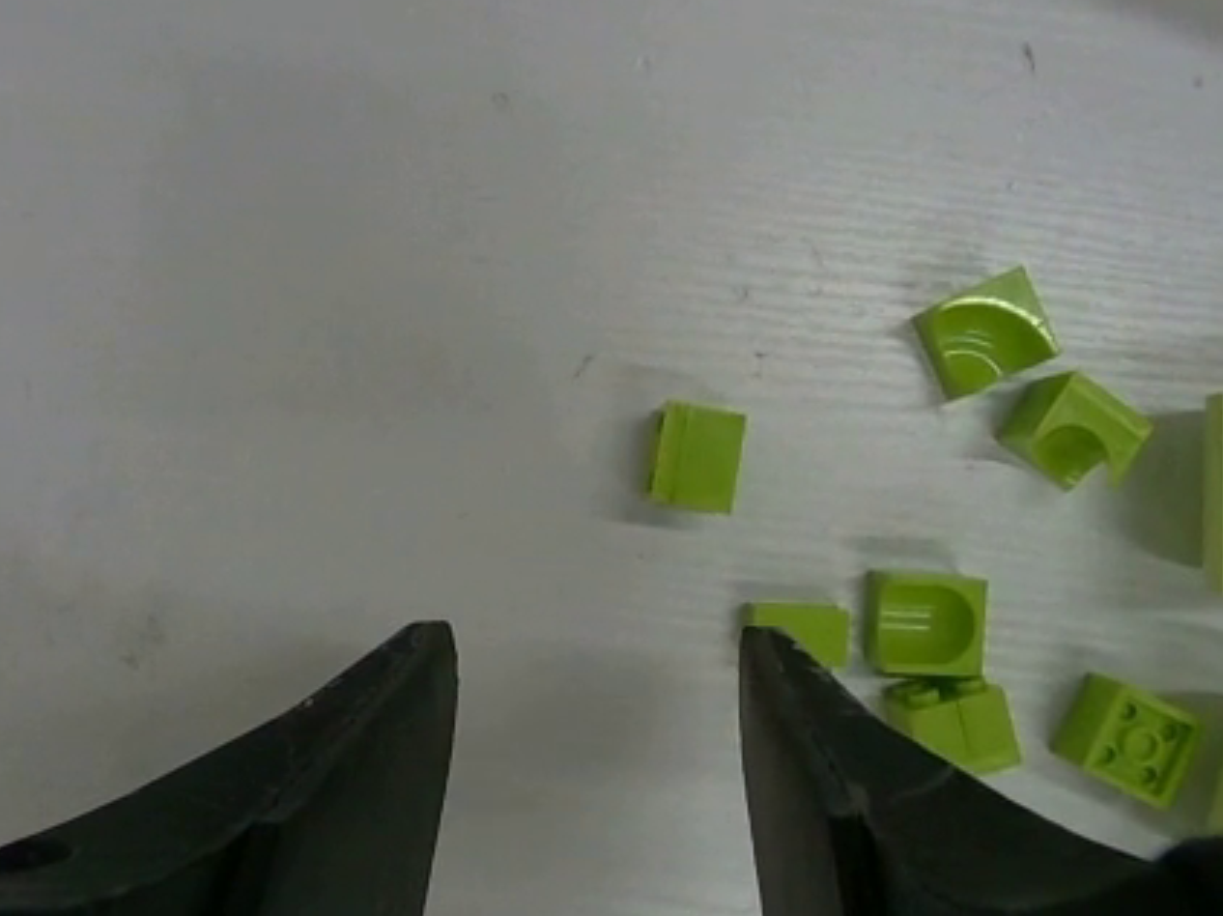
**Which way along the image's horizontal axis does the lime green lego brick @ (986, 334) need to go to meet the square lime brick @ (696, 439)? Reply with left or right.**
Left.

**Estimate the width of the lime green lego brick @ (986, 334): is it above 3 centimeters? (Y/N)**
N.

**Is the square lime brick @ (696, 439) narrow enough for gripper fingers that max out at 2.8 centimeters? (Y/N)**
Y.

